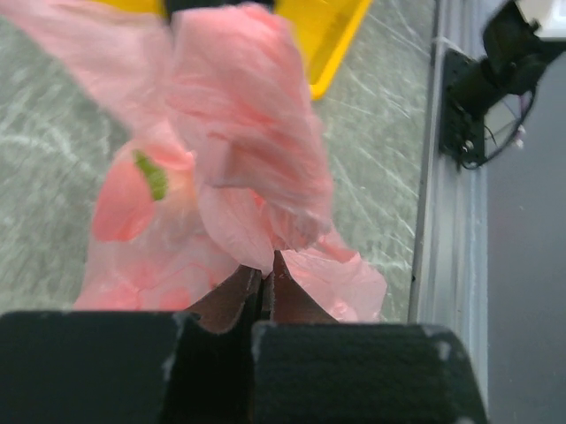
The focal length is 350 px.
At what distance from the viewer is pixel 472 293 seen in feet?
1.29

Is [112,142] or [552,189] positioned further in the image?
[552,189]

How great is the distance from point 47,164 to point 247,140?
28.8cm

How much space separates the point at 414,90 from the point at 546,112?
25.2cm

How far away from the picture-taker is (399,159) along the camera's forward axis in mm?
437

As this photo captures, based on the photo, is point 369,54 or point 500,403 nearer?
point 500,403

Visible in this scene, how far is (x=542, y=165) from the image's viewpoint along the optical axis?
508 millimetres

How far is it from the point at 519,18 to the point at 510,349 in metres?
0.36

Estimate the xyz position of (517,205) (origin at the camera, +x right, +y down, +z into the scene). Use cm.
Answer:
(32.0, -1.2, 46.4)

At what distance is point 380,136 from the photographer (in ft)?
1.45

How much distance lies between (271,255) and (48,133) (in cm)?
30.6

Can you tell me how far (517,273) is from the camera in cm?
42.2

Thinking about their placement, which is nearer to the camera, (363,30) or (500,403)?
(500,403)

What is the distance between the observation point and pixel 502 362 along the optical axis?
37.1cm

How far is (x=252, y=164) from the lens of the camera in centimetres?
11.6

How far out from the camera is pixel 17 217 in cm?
29.2

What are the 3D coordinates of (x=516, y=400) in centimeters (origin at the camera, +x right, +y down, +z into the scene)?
(24.6, 19.6, 36.0)
